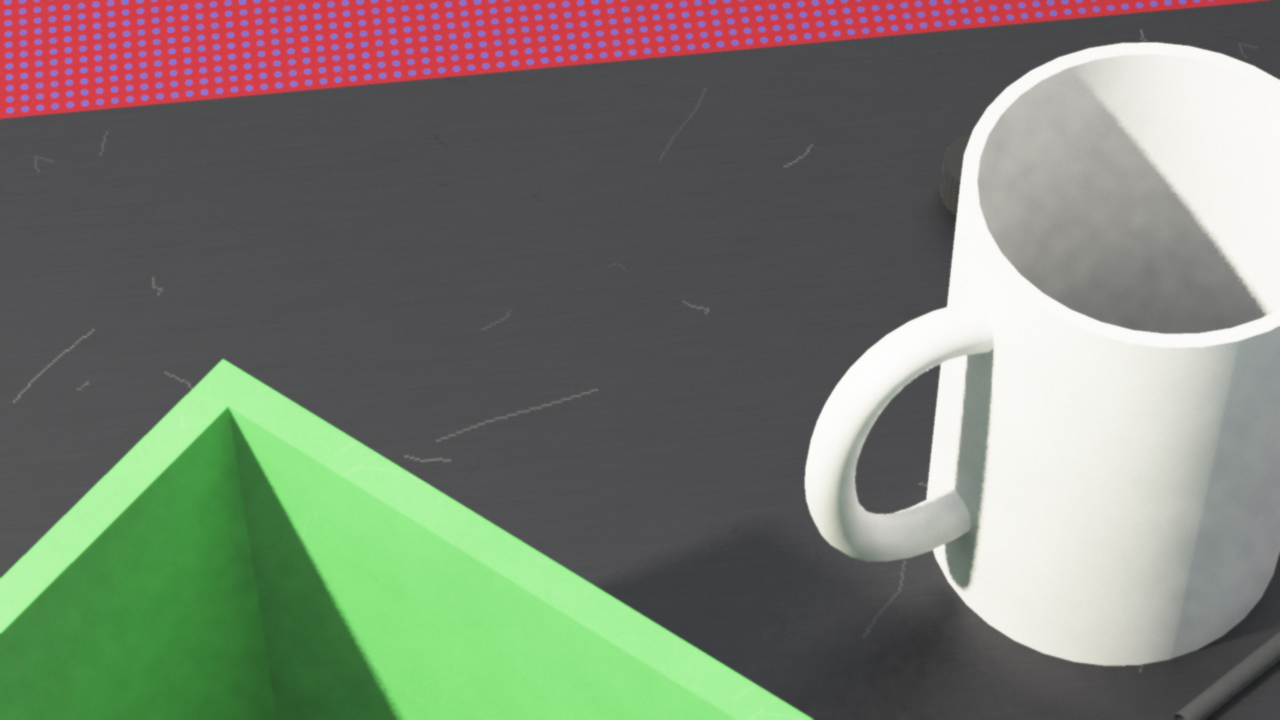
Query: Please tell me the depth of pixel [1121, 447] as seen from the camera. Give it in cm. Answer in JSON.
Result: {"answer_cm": 69.3}
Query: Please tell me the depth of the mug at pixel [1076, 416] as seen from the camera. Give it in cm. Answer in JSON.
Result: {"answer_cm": 69.0}
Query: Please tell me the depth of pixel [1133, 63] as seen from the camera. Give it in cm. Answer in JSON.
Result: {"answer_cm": 71.4}
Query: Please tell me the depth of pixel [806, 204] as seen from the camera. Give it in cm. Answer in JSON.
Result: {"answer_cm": 83.2}
